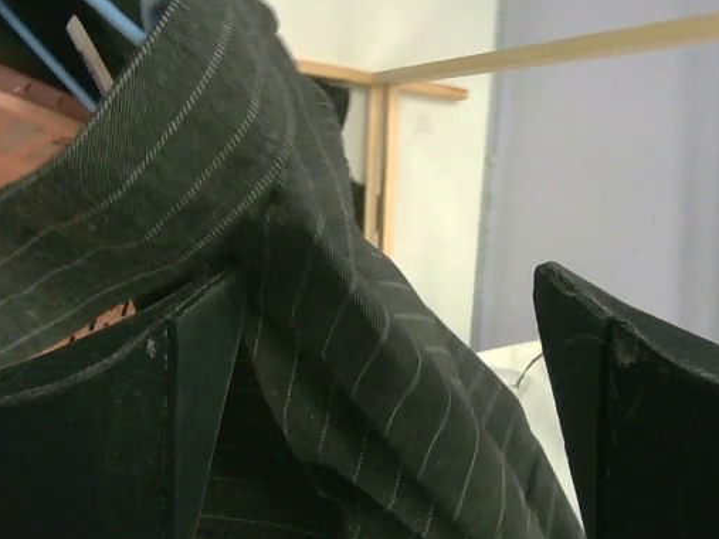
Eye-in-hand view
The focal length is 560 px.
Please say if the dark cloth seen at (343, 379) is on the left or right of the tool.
left
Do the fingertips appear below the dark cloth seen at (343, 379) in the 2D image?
no
